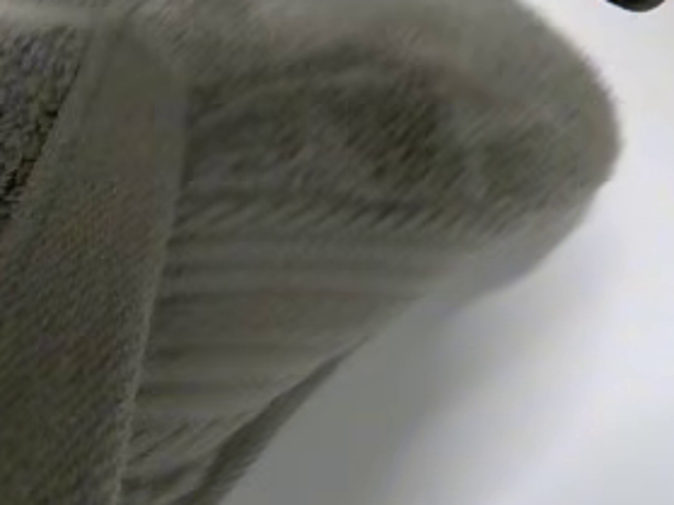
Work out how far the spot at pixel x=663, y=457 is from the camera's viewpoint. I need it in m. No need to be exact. It's 0.29 m away.
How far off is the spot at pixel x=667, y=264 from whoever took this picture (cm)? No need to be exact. 35 cm, roughly.
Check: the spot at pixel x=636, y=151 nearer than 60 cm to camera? Yes.
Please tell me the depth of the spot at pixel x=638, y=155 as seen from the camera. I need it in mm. Looks like 381 mm.
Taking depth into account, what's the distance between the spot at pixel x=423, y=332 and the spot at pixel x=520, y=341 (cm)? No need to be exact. Roughly 3 cm.
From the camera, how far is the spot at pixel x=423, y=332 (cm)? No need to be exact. Depth: 28 cm.
